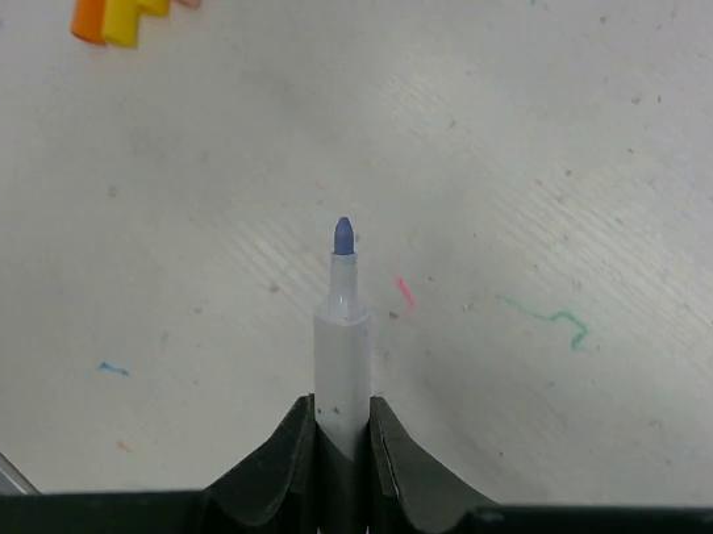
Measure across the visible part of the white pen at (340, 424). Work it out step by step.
Actual size ≈ 1.1 cm
Edge pixels: (319, 424), (366, 424)
Size in pixels = 366 − 319 = 47 px
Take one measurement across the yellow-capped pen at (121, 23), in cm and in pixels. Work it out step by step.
Actual size ≈ 1.3 cm
Edge pixels: (103, 23), (137, 23)
Size in pixels = 137 − 103 = 34 px
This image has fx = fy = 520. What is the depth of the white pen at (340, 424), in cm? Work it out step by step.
Depth = focal length × actual size / size in pixels = 520 × 1.1 / 47 = 12.2 cm
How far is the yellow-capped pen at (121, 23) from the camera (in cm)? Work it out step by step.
Depth = focal length × actual size / size in pixels = 520 × 1.3 / 34 = 19.9 cm
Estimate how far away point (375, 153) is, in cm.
19.5
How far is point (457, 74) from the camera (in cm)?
18.4
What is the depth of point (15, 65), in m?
0.229
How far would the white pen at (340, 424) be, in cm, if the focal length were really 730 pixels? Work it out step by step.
Depth = focal length × actual size / size in pixels = 730 × 1.1 / 47 = 17.1 cm
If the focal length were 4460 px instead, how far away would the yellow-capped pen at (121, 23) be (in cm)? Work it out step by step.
Depth = focal length × actual size / size in pixels = 4460 × 1.3 / 34 = 170.5 cm
